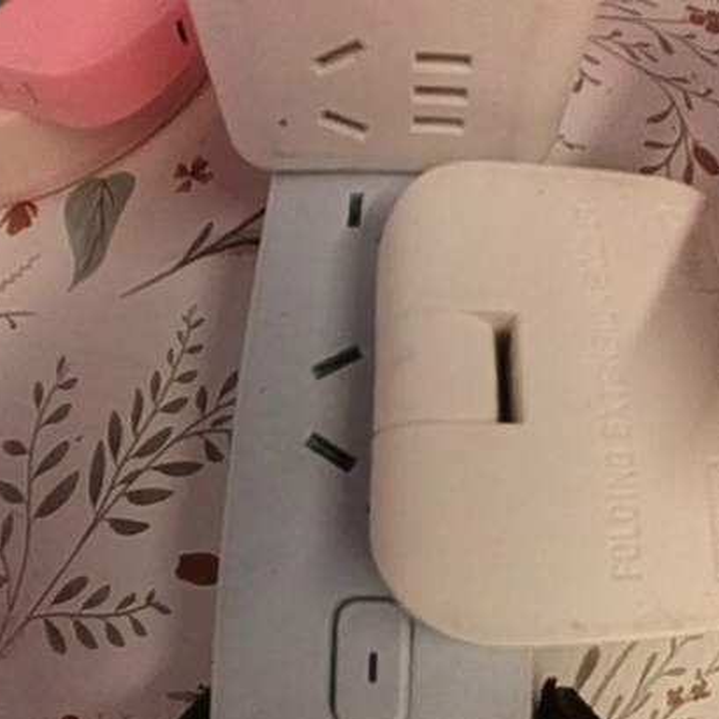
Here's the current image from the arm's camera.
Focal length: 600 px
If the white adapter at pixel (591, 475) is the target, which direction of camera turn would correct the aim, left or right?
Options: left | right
right
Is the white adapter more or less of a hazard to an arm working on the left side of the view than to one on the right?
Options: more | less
less
